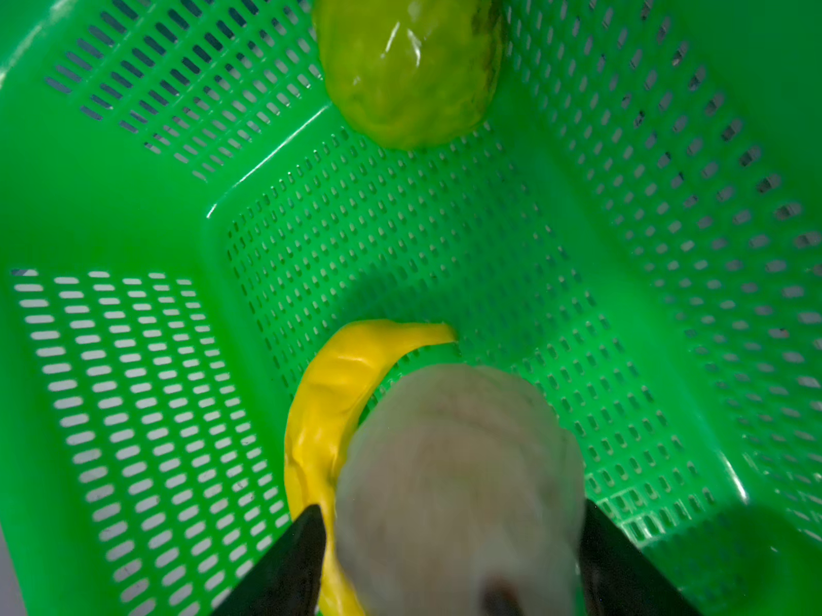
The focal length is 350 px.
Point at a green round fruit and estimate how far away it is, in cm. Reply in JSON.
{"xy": [410, 56], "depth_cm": 11.7}
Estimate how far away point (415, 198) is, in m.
0.184
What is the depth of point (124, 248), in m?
0.179
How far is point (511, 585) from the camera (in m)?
0.067
